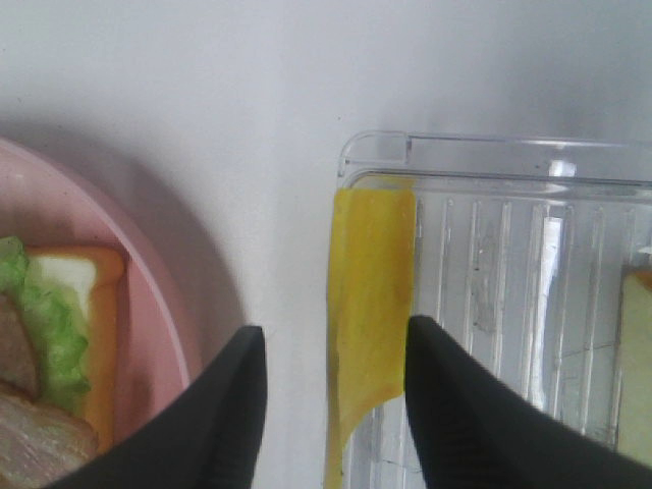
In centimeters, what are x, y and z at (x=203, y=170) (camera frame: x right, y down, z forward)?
(-5.0, -2.2, 20.8)

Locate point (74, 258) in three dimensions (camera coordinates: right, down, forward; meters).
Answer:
(-0.094, 0.012, 0.192)

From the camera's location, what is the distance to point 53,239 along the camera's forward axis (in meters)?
0.210

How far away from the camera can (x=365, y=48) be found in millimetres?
197

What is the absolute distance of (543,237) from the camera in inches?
7.78

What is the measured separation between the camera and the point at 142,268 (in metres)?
0.173

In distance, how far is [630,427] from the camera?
0.610 feet

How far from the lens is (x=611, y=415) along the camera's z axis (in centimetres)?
19.7

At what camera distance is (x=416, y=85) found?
0.196 metres

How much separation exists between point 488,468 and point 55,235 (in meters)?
0.196

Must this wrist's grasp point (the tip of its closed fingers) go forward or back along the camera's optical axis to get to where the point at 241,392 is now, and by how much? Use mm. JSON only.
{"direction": "back", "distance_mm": 27}

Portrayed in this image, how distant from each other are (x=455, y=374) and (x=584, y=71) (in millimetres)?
149

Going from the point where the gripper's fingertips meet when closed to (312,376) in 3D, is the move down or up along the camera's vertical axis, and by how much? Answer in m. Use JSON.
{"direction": "down", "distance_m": 0.031}

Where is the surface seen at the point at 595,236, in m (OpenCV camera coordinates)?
(0.102, 0.004, 0.195)

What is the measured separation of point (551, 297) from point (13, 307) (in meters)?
0.201

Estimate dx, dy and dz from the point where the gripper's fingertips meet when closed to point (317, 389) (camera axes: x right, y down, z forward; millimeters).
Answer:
(-4, 37, 91)

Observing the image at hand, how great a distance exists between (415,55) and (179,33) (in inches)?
3.68

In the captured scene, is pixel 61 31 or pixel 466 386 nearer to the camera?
pixel 466 386

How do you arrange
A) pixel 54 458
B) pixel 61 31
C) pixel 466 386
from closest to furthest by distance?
pixel 466 386
pixel 54 458
pixel 61 31

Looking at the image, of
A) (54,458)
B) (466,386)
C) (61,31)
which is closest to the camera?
(466,386)

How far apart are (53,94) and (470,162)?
0.556ft

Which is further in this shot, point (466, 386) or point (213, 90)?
point (213, 90)

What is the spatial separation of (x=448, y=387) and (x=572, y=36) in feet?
0.517

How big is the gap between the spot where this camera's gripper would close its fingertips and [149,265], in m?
0.085

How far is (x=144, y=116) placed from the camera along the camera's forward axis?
0.208 meters

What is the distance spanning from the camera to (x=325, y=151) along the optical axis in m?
0.202
